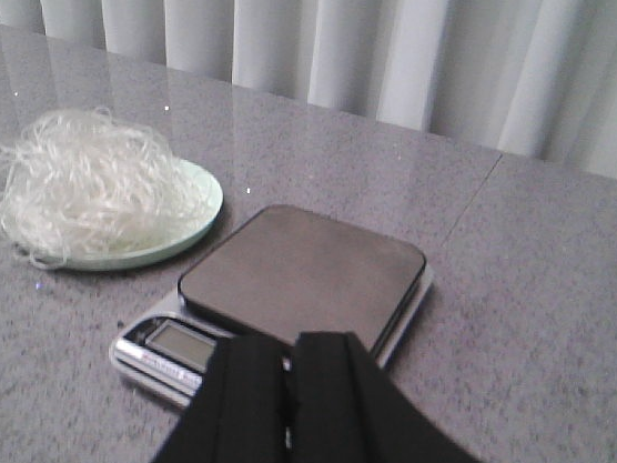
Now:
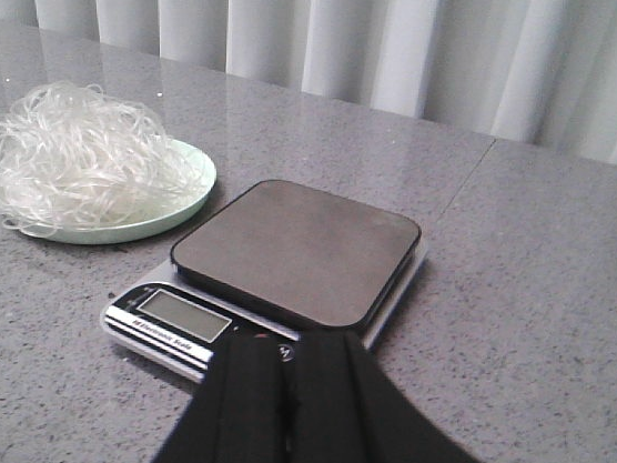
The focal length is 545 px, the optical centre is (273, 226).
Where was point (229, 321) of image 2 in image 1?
hidden
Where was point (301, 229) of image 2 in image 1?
[307, 257]
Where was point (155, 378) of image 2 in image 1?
[164, 410]
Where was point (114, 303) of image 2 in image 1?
[124, 336]
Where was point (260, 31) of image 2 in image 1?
[266, 42]
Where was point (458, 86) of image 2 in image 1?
[465, 98]
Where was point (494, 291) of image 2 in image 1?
[499, 318]
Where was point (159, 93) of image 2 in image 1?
[166, 107]
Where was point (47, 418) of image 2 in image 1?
[59, 452]
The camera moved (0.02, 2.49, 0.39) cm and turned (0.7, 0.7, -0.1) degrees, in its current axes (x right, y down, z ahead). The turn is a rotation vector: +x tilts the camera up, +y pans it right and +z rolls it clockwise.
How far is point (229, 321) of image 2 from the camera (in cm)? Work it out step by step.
In image 1: hidden, so can't triangulate
Depth: about 32.6 cm
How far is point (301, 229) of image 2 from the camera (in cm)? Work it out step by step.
In image 1: (307, 257)
Lens distortion: small
Without the rotation = (307, 257) rotated by (-0.7, -0.7, 0.1) degrees = (300, 264)
Shift in y = 264 - 229 = 35 px
Pixels from centre = 264 - 226 = 38 px
Depth = (focal length * move down - pixels from centre * move ahead) / shift = (545 * 2.49 - 38 * 0.39) / 35 = (1357.05 - 14.82) / 35 = 1342.23 / 35 = 38.3 cm
